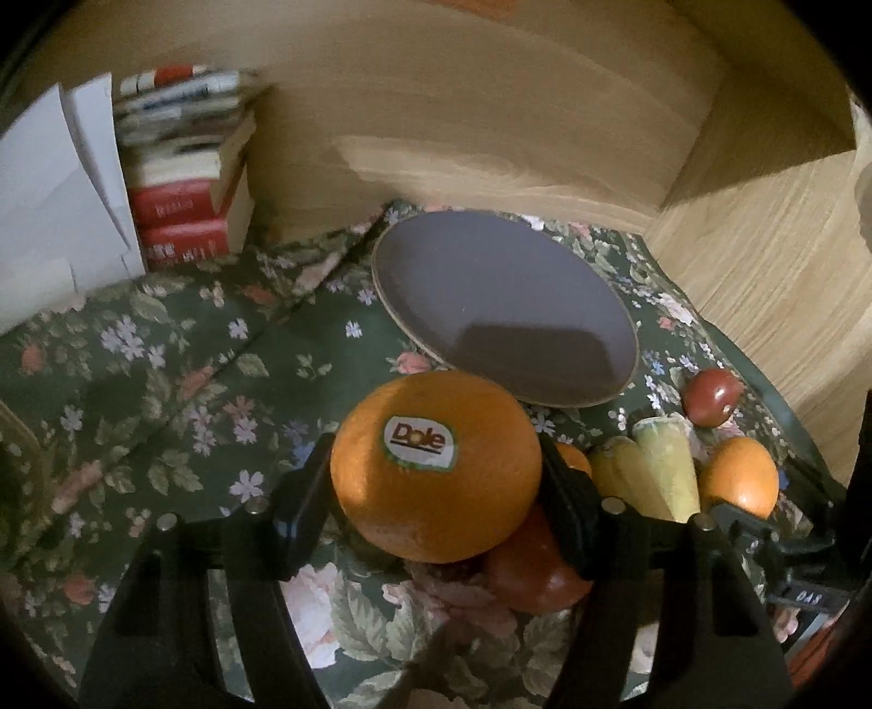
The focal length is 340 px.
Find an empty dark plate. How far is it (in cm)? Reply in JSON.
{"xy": [502, 311], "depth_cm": 21.9}
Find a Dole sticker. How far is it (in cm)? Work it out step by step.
Pixel: (419, 440)
Endpoints: (384, 440), (457, 446)
Span in the image = √((457 − 384)² + (446 − 440)²) = 73 px
Actual span ≈ 1.9 cm
Distance from the camera = focal length × actual span ÷ span in the image = 340 × 1.9 ÷ 73 = 8.8 cm
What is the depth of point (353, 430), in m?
0.092
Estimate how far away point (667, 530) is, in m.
0.063
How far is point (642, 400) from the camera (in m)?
0.202
